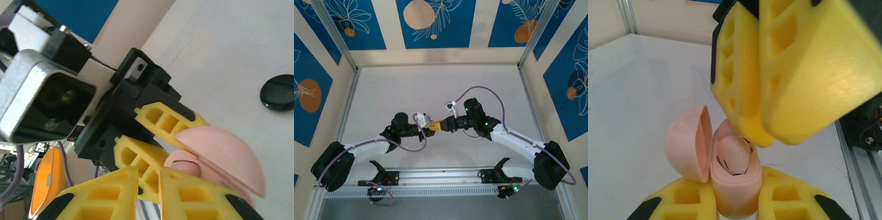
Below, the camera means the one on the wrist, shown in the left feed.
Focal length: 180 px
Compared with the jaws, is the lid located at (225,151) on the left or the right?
right

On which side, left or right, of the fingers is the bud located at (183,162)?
right

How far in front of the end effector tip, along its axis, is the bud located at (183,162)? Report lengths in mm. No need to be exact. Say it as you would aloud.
seven millimetres

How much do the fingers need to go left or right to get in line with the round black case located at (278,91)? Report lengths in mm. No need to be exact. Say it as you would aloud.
right: one hundred sixty-three millimetres

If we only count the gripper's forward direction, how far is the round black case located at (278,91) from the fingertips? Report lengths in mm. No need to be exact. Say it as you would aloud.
one hundred forty-three millimetres

